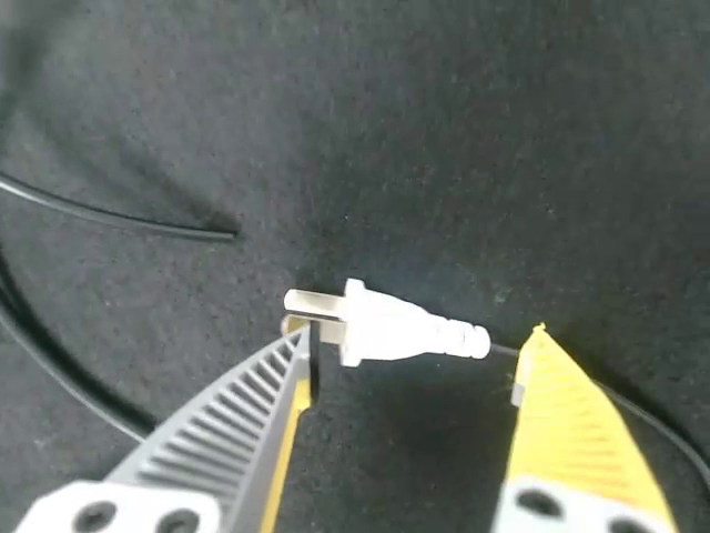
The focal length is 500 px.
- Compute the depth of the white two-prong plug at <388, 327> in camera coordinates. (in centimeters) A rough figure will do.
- about 13 cm
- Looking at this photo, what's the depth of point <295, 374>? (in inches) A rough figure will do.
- about 4 in
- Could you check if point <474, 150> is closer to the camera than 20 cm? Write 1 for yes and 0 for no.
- 1
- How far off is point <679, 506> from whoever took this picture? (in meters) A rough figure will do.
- about 0.15 m
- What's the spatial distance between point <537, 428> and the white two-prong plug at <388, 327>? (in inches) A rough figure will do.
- about 2 in
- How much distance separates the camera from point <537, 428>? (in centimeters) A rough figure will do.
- about 10 cm
